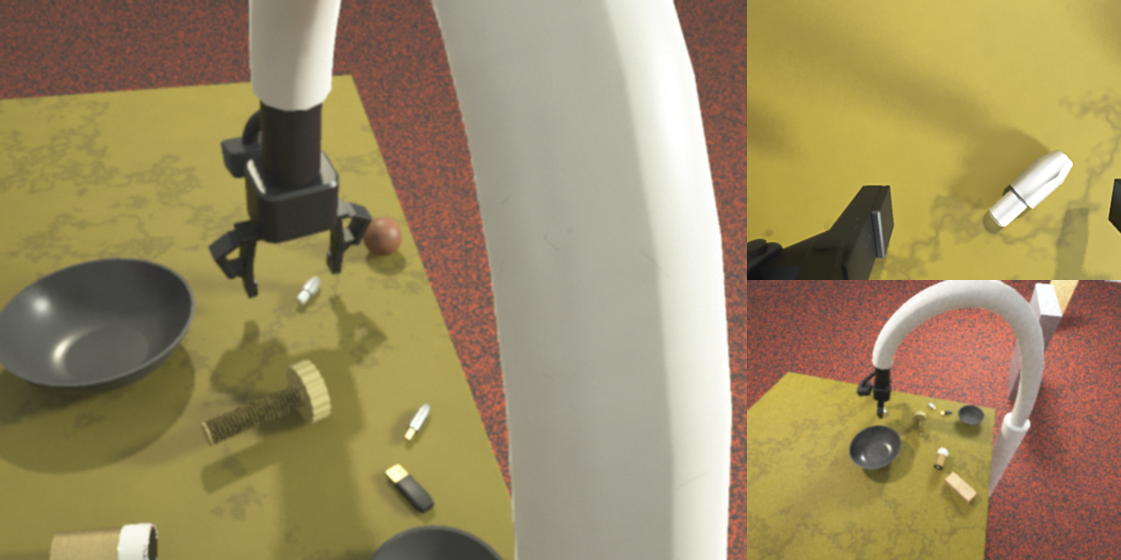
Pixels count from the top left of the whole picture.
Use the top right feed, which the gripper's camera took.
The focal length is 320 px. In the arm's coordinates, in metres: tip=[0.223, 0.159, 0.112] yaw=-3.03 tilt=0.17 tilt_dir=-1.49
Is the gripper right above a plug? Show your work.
Plug: at (1032, 186)
Going straight down, the gripper lands at: (991, 184)
Gap right in the picture ≈ 0.013 m
Gap up in the picture ≈ 0.003 m
Picture right, in the arm's axes = (cos(yaw), sin(yaw)) = (cos(-3.03), sin(-3.03)) = (-0.994, -0.111)
Picture up, in the arm's axes = (-sin(yaw), cos(yaw)) = (0.111, -0.994)
Move = gap right × picture right + gap up × picture up = 0.013 × (-0.994, -0.111) + 0.003 × (0.111, -0.994) = (-0.013, -0.004) m
New position = tip + move = (0.223, 0.159) + (-0.013, -0.004) = (0.210, 0.155) m
Length of the move = √((-0.013)² + (-0.004)²) = 0.014 m
Lined up (within 0.02 m)? 0.014 < 0.02, so yes
